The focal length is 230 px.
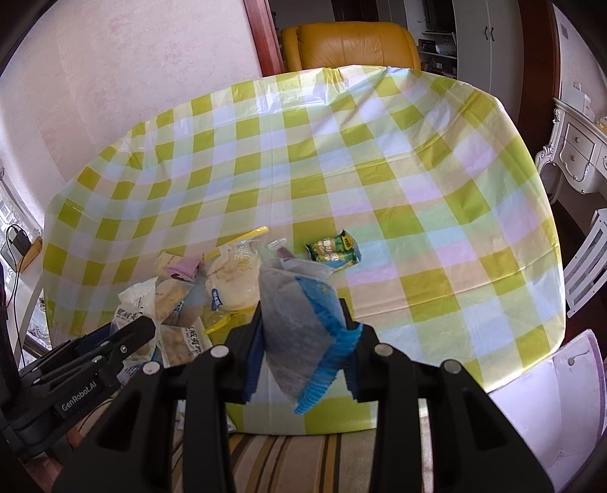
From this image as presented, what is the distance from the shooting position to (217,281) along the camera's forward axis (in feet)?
0.742

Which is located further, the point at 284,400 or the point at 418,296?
the point at 418,296

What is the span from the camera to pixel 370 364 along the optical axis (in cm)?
7.5

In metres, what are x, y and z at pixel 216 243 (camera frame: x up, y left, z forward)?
(0.010, 0.126, 0.324)

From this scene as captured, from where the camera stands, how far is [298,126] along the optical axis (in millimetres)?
464

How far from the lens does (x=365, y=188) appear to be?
33.9cm

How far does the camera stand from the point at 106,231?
38.5 centimetres

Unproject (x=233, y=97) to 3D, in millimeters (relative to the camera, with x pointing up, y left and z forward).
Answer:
(371, 170, 464)

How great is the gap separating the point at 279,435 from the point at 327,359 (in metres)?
0.146

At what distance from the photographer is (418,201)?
30.0 centimetres

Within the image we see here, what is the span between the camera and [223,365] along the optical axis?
0.072 metres

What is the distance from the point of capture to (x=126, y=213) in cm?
41.9

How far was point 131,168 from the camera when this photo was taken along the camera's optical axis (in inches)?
18.45

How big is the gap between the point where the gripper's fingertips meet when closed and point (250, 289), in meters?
0.104

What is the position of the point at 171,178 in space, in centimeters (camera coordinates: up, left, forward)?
(16.9, 31.0, 47.1)

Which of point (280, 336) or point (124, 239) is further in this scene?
point (124, 239)

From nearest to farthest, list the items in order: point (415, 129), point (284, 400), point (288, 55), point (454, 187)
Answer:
point (284, 400)
point (454, 187)
point (415, 129)
point (288, 55)

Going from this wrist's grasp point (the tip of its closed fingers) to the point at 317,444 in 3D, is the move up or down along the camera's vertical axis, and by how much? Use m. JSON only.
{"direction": "down", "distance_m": 0.123}

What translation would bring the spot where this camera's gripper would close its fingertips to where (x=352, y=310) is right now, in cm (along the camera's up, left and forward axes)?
(-2.4, -4.8, 9.5)

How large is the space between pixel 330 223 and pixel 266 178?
175mm

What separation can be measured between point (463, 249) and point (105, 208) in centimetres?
69.0

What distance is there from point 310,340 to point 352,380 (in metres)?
0.023

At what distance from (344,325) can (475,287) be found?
0.217 m

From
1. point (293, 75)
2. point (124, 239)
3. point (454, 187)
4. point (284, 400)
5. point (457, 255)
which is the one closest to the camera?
point (284, 400)

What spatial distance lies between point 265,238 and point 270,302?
21.5 cm

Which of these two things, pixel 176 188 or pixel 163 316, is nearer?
pixel 163 316

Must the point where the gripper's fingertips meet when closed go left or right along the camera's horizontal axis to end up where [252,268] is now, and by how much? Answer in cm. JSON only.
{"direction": "left", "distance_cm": 5.2}
